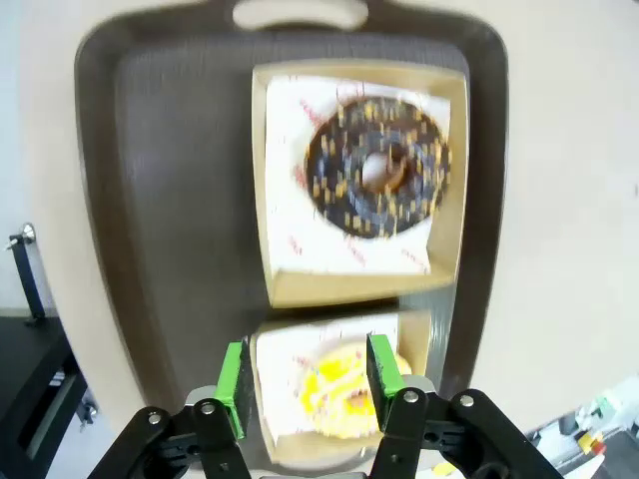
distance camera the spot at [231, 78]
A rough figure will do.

211 mm

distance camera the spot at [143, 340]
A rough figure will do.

251 mm

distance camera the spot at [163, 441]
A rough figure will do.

84 mm

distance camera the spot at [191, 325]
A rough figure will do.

262 mm

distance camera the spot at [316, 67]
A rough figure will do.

198 mm

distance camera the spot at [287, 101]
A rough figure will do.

213 mm

